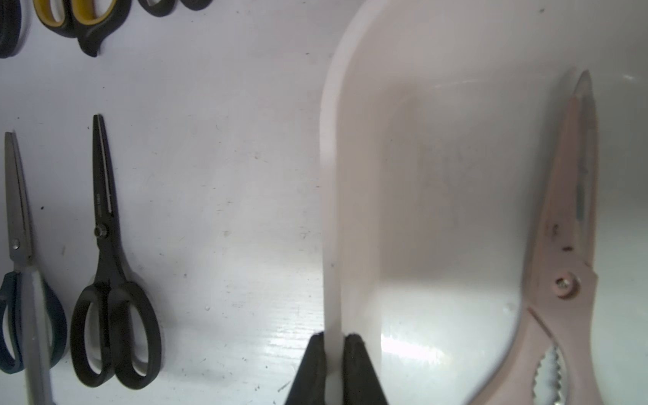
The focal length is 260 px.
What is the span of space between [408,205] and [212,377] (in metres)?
0.16

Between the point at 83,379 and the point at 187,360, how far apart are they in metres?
0.08

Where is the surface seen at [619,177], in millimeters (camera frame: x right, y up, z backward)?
(128, 10, -108)

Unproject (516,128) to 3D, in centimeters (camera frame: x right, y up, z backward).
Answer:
(8.8, 3.1, -11.4)

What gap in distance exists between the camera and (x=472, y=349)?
0.407 ft

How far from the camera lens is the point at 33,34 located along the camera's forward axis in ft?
0.63

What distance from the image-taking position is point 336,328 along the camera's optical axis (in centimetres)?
8.0

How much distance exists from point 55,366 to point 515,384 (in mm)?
305

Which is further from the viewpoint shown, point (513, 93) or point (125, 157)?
point (125, 157)

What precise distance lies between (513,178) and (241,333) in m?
0.17

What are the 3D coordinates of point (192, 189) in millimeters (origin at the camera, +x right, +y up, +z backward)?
(-83, 8, -166)

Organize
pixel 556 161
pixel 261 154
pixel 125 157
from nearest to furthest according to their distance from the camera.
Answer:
pixel 556 161 < pixel 261 154 < pixel 125 157

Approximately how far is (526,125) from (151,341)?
0.24 metres

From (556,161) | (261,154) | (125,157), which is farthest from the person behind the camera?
(125,157)

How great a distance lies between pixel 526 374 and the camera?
4.56 inches

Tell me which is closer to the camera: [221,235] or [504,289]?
[504,289]

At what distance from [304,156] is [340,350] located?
9.8 centimetres

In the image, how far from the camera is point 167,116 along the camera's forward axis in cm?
16.8

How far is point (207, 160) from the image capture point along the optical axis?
163 mm

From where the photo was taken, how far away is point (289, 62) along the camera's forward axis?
0.15 m

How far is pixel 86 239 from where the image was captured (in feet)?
0.61

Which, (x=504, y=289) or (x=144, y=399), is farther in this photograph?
(x=144, y=399)

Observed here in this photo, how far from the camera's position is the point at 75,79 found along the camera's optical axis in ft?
0.60
